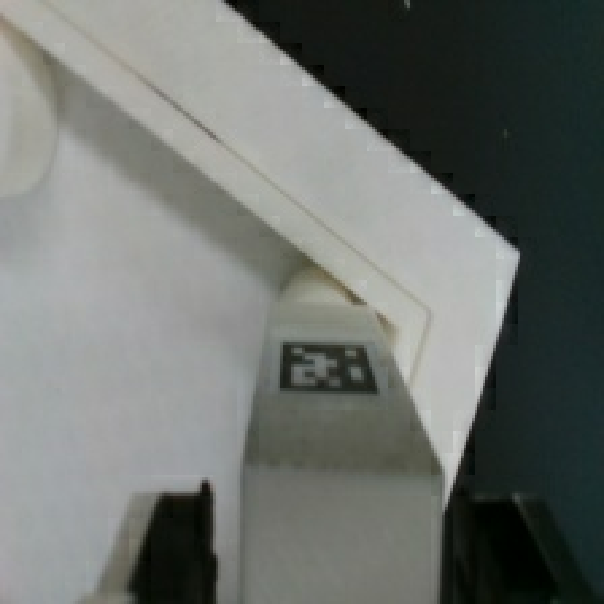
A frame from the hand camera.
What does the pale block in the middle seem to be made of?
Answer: It seems to be made of smooth white plastic.
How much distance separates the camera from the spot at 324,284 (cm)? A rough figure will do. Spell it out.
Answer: fourteen centimetres
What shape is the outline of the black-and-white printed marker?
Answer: It looks like a four-sided shape, roughly a rectangle seen at an angle.
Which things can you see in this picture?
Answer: White block with a printed marker, white panel with a raised border, rounded white part, dark gripper fingers, dark background
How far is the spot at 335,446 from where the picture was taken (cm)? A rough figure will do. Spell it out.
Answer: six centimetres
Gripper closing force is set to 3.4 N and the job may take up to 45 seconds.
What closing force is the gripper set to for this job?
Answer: The gripper closing force is set to 3.4 N.
